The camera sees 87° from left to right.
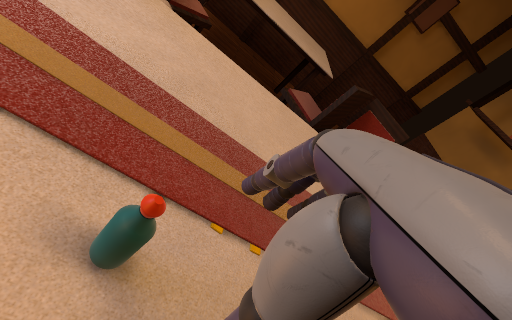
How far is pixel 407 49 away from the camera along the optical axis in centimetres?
390.0

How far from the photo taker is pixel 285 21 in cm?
281.3

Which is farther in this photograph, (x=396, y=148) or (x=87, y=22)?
(x=87, y=22)

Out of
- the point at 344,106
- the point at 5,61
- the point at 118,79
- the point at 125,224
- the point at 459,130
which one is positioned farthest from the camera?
the point at 459,130

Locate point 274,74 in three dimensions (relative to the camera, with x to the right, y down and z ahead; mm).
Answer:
(276, -1275, 4058)

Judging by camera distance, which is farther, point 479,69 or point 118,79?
point 479,69

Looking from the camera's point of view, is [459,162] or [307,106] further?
[459,162]

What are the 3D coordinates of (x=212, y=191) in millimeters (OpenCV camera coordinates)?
(-120, 87, 753)

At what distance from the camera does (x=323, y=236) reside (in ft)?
0.258

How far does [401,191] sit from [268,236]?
30.05 inches

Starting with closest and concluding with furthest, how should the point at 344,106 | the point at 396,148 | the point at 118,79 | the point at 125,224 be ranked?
1. the point at 396,148
2. the point at 125,224
3. the point at 118,79
4. the point at 344,106

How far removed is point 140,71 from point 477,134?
4108 millimetres

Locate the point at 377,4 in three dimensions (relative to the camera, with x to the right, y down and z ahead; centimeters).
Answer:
(159.5, -204.2, 357.3)

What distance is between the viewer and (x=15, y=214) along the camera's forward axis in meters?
0.447

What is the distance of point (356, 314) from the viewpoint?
2.914 feet

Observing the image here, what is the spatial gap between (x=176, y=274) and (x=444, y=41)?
4.664 metres

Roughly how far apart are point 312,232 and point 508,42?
5.276 meters

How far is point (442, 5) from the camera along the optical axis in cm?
344.6

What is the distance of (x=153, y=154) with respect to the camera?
2.261 feet

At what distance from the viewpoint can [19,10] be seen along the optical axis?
2.182 feet

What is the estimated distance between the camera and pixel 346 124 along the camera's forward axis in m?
2.774

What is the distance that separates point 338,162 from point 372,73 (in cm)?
455.3

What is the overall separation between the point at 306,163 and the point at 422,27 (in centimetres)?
447.5
